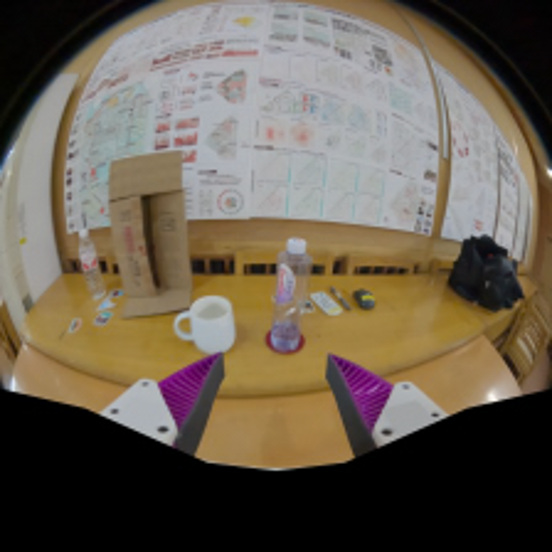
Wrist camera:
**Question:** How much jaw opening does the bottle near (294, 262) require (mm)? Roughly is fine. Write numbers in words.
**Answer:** Forty-nine millimetres

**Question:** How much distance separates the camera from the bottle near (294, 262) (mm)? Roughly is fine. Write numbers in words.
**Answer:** Three hundred forty-eight millimetres

